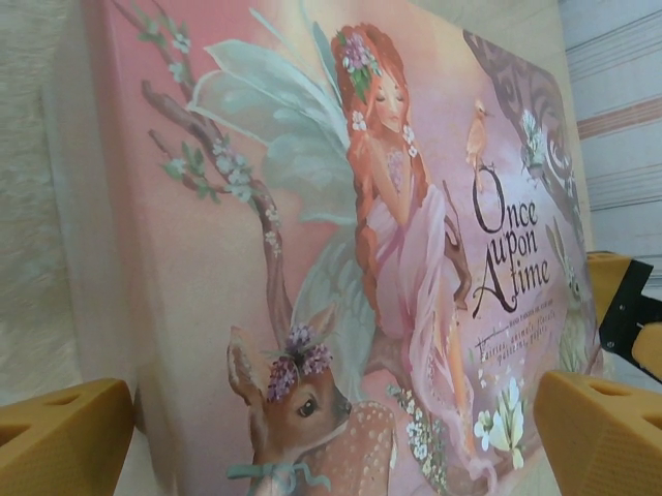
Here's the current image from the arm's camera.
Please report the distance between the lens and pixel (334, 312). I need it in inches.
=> It's 3.9in away.
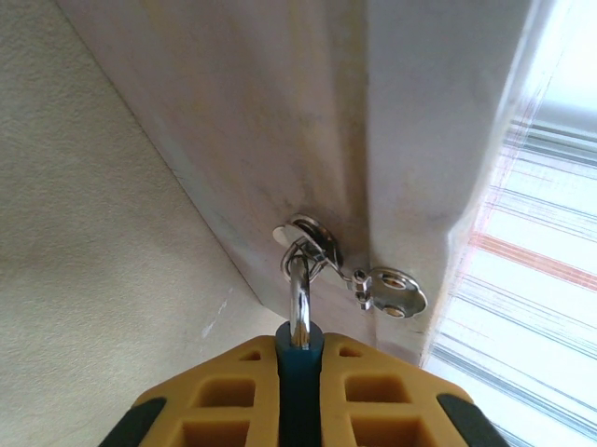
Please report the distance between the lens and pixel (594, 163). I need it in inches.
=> It's 26.7in away.
